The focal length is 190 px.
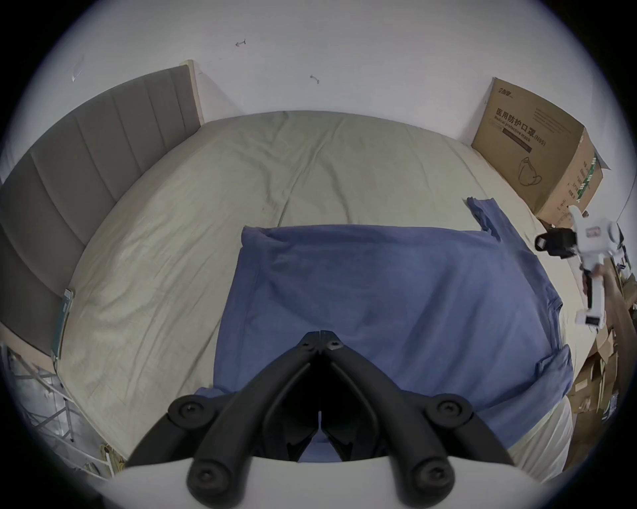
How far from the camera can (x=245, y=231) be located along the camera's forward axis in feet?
0.835

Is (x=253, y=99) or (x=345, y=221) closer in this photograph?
(x=345, y=221)

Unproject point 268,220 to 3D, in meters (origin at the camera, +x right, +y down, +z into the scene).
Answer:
(-0.075, -0.052, 0.271)

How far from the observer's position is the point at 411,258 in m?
0.239

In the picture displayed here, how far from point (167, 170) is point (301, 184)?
0.433 meters

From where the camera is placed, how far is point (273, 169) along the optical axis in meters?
0.359

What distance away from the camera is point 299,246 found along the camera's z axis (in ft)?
0.788

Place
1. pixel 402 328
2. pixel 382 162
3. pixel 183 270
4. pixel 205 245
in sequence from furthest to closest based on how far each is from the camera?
1. pixel 382 162
2. pixel 205 245
3. pixel 183 270
4. pixel 402 328

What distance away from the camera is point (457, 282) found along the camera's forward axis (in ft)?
0.725

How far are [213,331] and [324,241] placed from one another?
0.569ft

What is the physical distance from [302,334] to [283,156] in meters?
0.385

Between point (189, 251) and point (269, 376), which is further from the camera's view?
point (189, 251)

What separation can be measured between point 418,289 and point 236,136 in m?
0.660

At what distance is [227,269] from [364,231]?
190 mm

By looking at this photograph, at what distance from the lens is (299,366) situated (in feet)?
0.246

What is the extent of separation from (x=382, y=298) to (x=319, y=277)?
0.076 m

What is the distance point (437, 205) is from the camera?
319 millimetres

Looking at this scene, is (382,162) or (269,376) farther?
(382,162)

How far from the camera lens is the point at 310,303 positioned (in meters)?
0.198

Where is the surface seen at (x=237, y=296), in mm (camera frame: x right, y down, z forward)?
(-93, 46, 199)

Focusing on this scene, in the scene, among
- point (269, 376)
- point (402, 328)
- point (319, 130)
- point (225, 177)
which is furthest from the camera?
point (319, 130)

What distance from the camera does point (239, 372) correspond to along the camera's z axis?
0.150 metres

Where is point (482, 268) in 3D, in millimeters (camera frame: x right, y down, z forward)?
(270, 22, 236)
